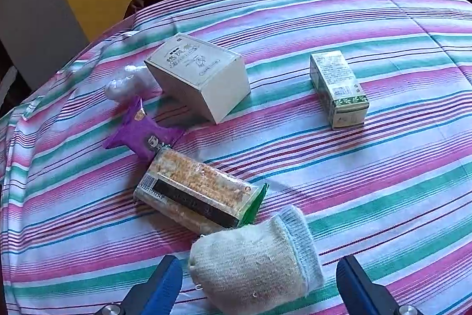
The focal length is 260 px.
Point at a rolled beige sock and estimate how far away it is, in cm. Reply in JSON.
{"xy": [254, 268], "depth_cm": 13.7}
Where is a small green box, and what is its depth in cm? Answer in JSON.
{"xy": [338, 89], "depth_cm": 19.7}
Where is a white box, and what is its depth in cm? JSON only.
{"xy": [199, 76], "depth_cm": 20.1}
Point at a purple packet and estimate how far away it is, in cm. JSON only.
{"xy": [140, 135], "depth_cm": 20.7}
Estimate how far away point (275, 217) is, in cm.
15.0
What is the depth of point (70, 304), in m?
0.184
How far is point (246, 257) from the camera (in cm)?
13.9
